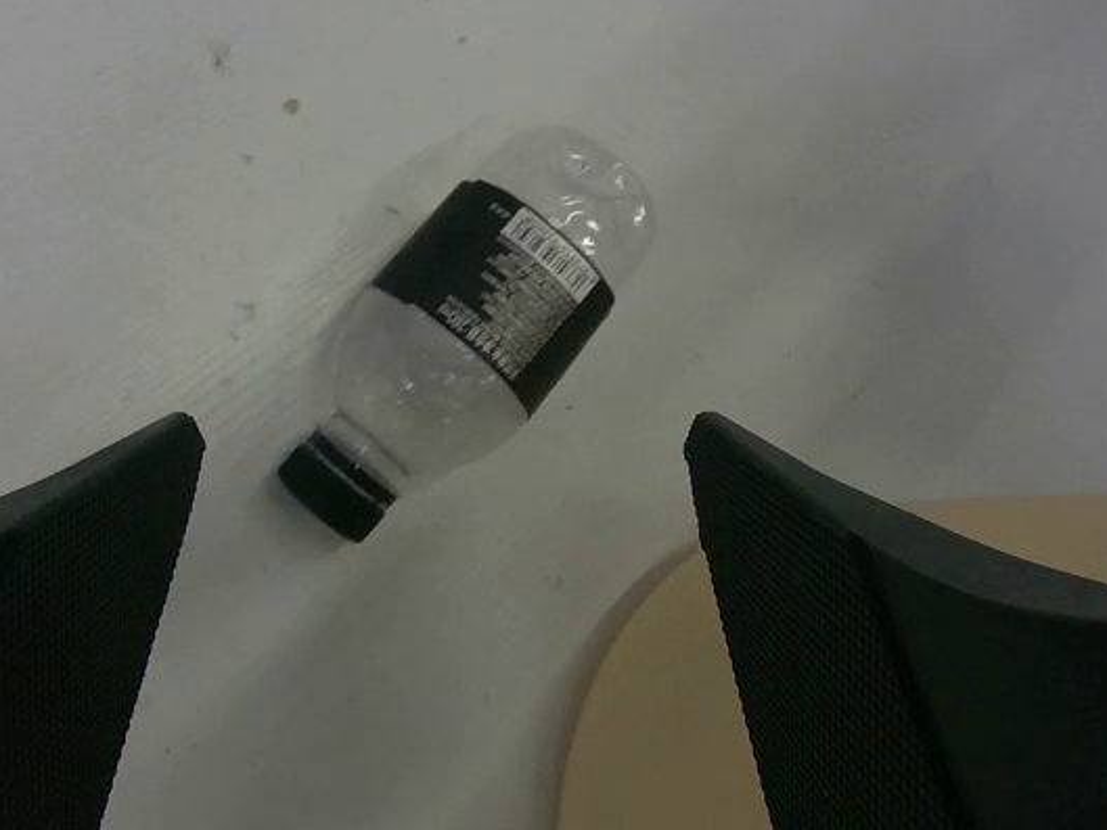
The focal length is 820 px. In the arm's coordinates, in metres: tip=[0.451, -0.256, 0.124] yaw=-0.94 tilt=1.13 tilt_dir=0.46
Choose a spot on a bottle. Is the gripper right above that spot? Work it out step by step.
Bottle: at (471, 323)
Where the gripper would land: (339, 495)
Gap right in the image ≈ 0.027 m
Gap up in the image ≈ 0.044 m
Image right, in the arm's axes = (cos(yaw), sin(yaw)) = (cos(-0.94), sin(-0.94)) = (0.590, -0.808)
Image up, in the arm's axes = (-sin(yaw), cos(yaw)) = (0.808, 0.590)
Move = gap right × image right + gap up × image up = 0.027 × (0.590, -0.808) + 0.044 × (0.808, 0.590) = (0.051, 0.004) m
Goal = tip + move = (0.451, -0.256) + (0.051, 0.004) = (0.502, -0.252) m
Distance to move = √(0.051² + 0.004²) = 0.051 m
Lined up (within 0.02 m)? 0.051 ≥ 0.02, so no
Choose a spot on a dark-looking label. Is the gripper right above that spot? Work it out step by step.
Dark-looking label: at (494, 274)
Where the gripper would land: (339, 495)
Gap right in the image ≈ 0.033 m
Gap up in the image ≈ 0.057 m
Image right, in the arm's axes = (cos(yaw), sin(yaw)) = (cos(-0.94), sin(-0.94)) = (0.590, -0.808)
Image up, in the arm's axes = (-sin(yaw), cos(yaw)) = (0.808, 0.590)
Move = gap right × image right + gap up × image up = 0.033 × (0.590, -0.808) + 0.057 × (0.808, 0.590) = (0.066, 0.007) m
Goal = tip + move = (0.451, -0.256) + (0.066, 0.007) = (0.517, -0.249) m
Distance to move = √(0.066² + 0.007²) = 0.066 m
Lined up (within 0.02 m)? 0.066 ≥ 0.02, so no
